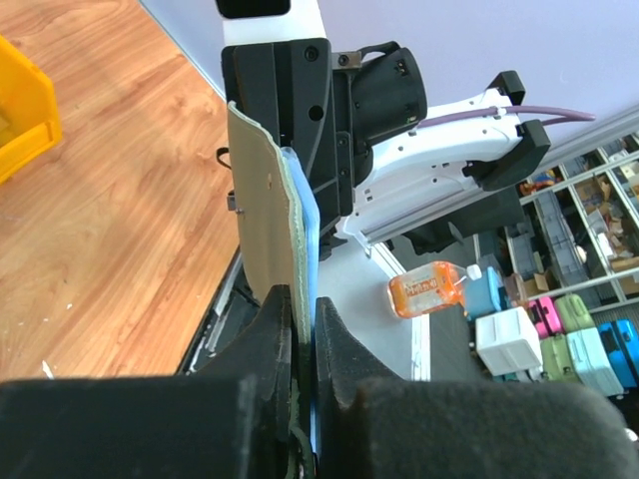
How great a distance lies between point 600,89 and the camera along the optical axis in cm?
74.5

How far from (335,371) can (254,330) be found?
32 millimetres

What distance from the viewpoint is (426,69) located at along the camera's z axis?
2.518 ft

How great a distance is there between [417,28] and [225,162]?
1.288 ft

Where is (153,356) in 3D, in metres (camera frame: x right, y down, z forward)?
(-0.186, 0.131, 0.474)

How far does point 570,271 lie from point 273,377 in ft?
16.11

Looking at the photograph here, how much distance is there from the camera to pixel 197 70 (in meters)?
0.75

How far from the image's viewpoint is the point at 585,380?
3.67 meters

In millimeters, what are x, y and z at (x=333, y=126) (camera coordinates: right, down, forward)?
(8, -63, 242)

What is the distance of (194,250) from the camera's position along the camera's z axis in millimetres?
583

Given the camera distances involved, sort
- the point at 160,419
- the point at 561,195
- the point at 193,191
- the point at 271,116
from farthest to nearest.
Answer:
1. the point at 561,195
2. the point at 193,191
3. the point at 271,116
4. the point at 160,419

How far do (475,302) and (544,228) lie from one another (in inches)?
52.23

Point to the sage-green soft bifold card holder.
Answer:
[263,199]

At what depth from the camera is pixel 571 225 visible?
473.5 cm

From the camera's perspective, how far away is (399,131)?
338mm

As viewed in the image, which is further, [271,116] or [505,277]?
[505,277]

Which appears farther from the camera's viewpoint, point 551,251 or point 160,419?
point 551,251

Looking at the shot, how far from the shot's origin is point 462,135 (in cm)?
42.0
